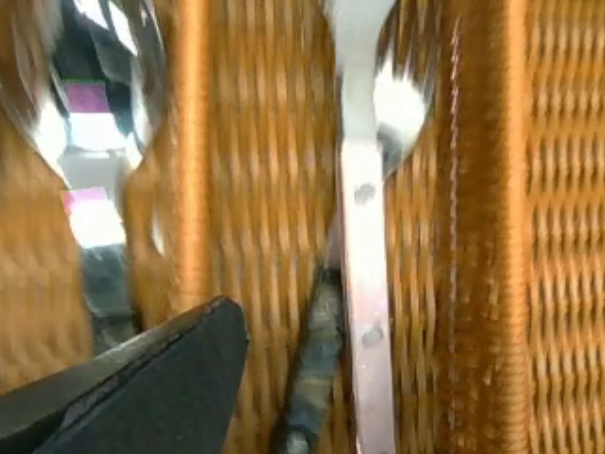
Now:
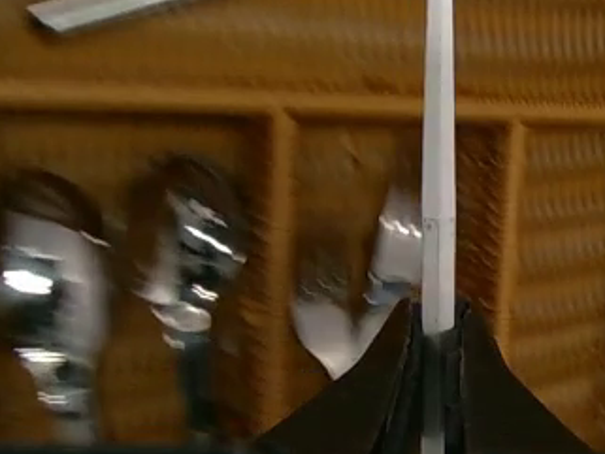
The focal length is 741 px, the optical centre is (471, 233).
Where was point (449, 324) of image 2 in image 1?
on the gripper
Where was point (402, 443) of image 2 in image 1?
on the gripper
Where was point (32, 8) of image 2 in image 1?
out of view
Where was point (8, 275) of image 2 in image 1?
out of view
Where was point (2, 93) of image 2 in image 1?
out of view
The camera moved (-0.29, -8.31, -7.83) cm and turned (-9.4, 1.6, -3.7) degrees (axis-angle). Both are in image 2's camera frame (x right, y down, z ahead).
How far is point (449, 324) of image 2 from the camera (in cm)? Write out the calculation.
Same point in image 1: it moves with the camera, so can't triangulate
Depth ≈ 12.6 cm
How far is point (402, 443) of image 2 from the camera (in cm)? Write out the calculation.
Same point in image 1: it moves with the camera, so can't triangulate
Depth ≈ 7.8 cm
